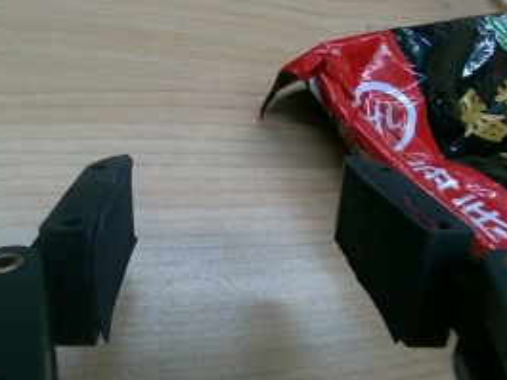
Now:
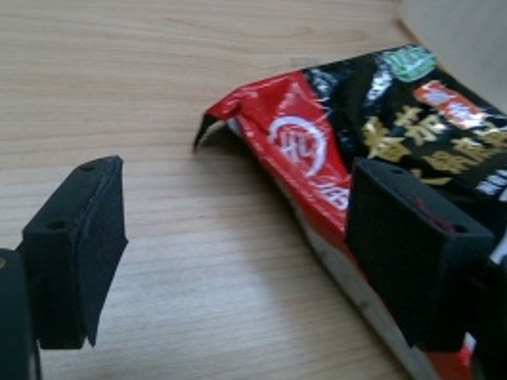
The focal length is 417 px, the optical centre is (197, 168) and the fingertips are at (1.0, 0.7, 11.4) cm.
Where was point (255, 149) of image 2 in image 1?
[338, 115]
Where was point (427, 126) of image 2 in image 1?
out of view
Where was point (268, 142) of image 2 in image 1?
[352, 108]
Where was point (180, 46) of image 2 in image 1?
[244, 5]
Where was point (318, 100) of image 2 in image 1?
[410, 65]
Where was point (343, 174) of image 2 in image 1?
[435, 152]
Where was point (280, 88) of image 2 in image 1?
[368, 48]
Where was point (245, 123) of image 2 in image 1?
[328, 83]
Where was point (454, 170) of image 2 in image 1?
out of view
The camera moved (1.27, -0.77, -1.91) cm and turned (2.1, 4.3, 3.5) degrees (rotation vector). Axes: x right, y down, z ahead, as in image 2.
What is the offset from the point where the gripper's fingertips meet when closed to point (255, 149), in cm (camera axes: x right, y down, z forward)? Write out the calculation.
In image 1: (338, 115)
Lens distortion: small
With the camera's turn undone = (338, 115) rotated by (-2.1, -4.3, -3.5) degrees = (301, 124)
Parallax in x = 301 - 255 = 46 px
Pixels from centre = 301 - 197 = 104 px
Depth = (focal length × move right - pixels from centre × move ahead) / parallax = (417 × 1.27 - 104 × (-1.91)) / 46 = (529.59 - (-198.64)) / 46 = 728.23 / 46 = 15.8 cm
Right of the camera = (x - centre x) × depth / focal length = (255 - 197) × 15.8 / 417 = 2.2 cm
Down from the camera = (y - centre y) × depth / focal length = (149 - 168) × 15.8 / 417 = -0.7 cm
Offset = (right, down, depth) - fingertips = (2.2, -0.7, 15.8) - (1.0, 0.7, 11.4) = (1.2, -1.4, 4.4) cm
Between the fingers? no
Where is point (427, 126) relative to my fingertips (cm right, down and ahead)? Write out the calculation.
In image 1: out of view, so can't triangulate
Depth by eye ≈ 19.7 cm
Right of the camera = (x - centre x) × depth / focal length = (427 - 197) × 19.7 / 417 = 10.9 cm
Down from the camera = (y - centre y) × depth / focal length = (126 - 168) × 19.7 / 417 = -2.0 cm
Offset = (right, down, depth) - fingertips = (10.9, -2.0, 19.7) - (1.0, 0.7, 11.4) = (9.9, -2.7, 8.3) cm
Between the fingers? no
